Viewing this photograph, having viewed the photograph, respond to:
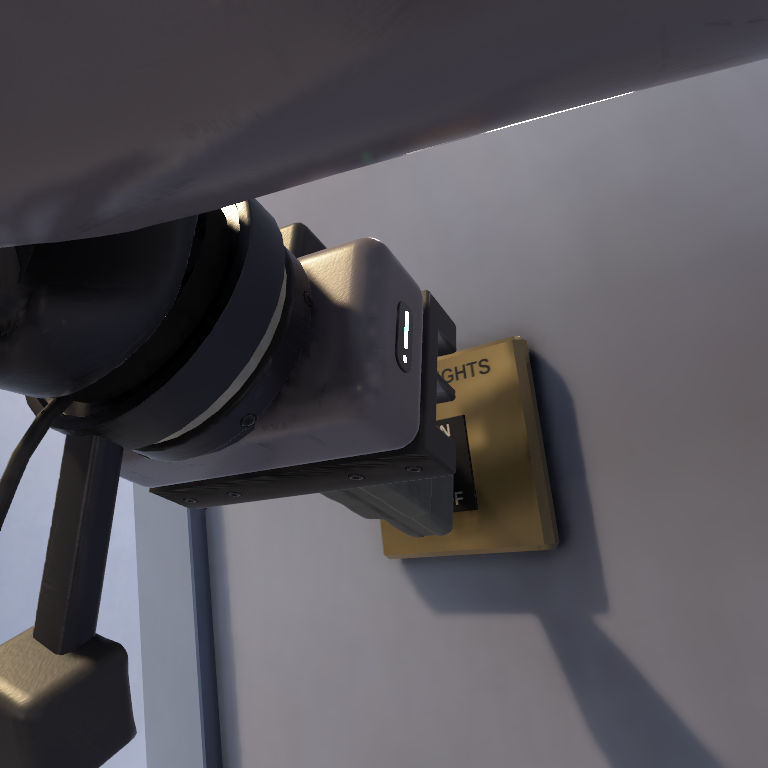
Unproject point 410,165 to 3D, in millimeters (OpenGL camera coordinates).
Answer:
(13, 106, -323)

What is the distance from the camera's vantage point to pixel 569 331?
266mm

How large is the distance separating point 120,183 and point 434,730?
0.282 metres

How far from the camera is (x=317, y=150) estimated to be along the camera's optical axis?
7.8 cm

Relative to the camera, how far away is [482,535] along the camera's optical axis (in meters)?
0.273

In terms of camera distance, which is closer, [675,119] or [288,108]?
[288,108]

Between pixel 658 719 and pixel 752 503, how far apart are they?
0.276 ft

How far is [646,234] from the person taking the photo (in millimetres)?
250

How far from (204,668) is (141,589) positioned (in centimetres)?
7.2

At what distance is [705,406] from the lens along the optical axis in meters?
0.233

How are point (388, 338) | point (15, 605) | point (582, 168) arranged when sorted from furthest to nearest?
point (15, 605)
point (582, 168)
point (388, 338)

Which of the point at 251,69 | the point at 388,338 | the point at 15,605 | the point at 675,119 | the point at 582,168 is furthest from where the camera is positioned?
the point at 15,605

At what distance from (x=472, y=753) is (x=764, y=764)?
4.45 inches

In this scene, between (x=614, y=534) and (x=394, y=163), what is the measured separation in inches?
7.93

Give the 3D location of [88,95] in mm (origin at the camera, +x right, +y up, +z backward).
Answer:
(-31, 30, -69)

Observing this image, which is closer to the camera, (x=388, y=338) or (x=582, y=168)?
(x=388, y=338)

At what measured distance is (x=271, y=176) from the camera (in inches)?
3.29

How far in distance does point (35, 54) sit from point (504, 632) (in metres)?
0.263

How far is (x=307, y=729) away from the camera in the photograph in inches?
13.40

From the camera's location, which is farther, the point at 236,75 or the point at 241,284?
the point at 241,284

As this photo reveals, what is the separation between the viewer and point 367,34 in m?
0.062

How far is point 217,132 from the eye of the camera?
0.073 m

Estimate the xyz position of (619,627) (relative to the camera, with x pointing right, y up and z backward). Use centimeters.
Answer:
(8.7, -9.0, -24.6)
